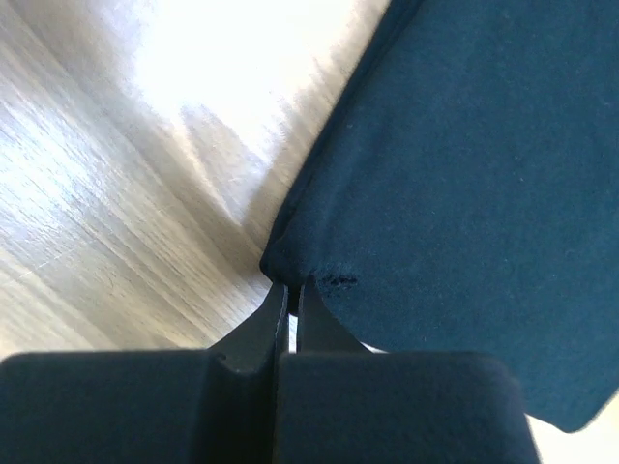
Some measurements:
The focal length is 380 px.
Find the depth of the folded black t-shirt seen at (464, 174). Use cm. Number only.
16.9
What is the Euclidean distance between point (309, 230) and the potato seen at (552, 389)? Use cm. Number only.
Not in this picture
